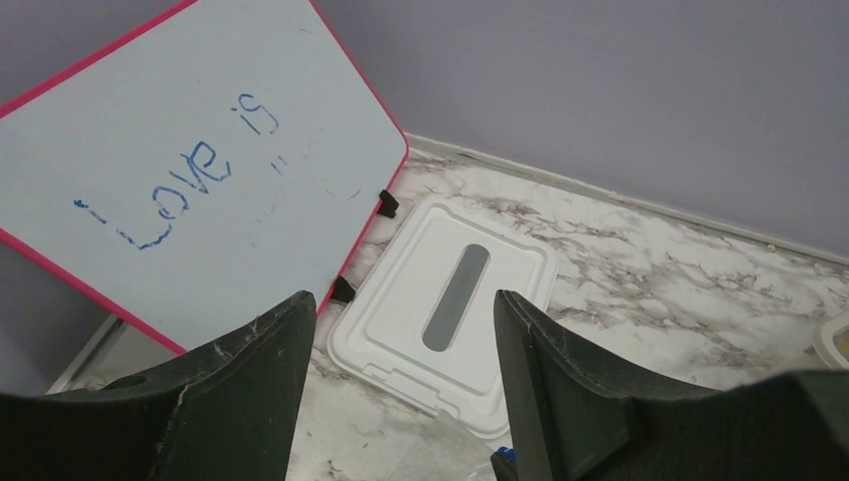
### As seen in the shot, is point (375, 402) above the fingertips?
No.

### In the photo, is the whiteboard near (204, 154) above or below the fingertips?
Above.

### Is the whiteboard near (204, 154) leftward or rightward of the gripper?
Left.

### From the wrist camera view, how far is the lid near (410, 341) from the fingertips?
34 centimeters.

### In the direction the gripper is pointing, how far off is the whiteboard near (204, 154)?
24 centimeters.

